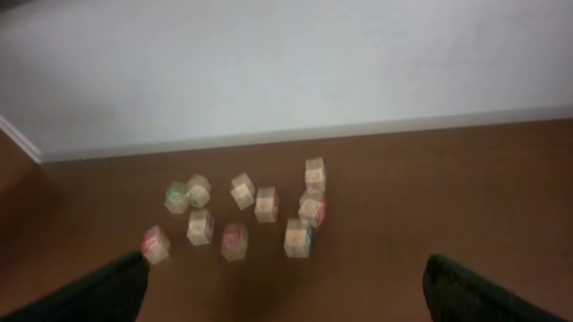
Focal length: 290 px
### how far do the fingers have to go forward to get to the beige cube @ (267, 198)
The beige cube @ (267, 198) is 33.6 cm ahead.

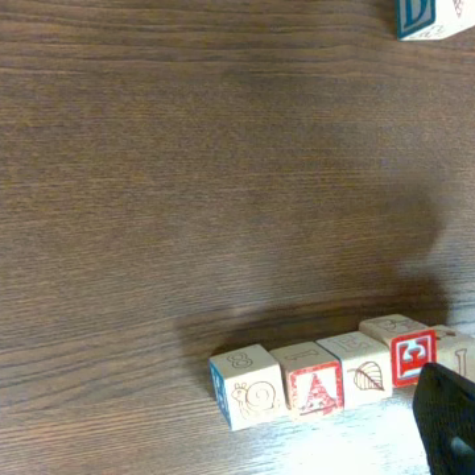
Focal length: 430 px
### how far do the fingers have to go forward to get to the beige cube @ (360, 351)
The beige cube @ (360, 351) is 11.5 cm ahead.

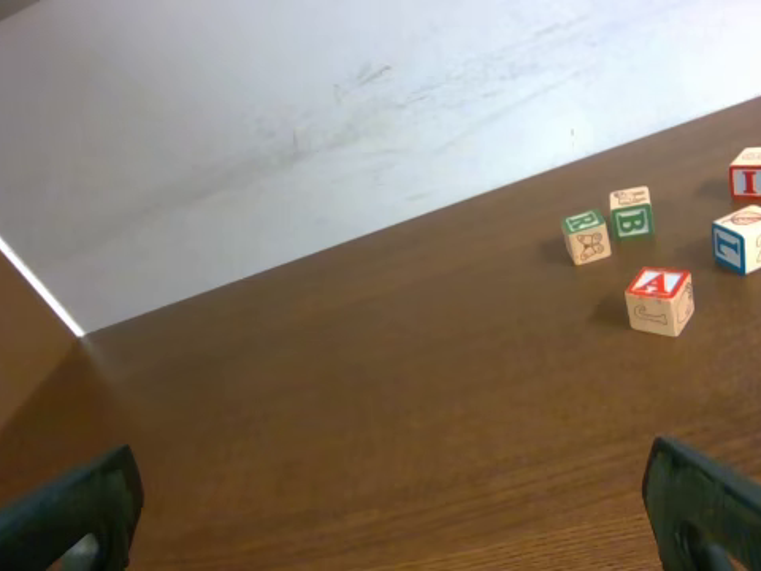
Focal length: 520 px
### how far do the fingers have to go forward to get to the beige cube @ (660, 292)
The beige cube @ (660, 292) is 20.9 cm ahead.

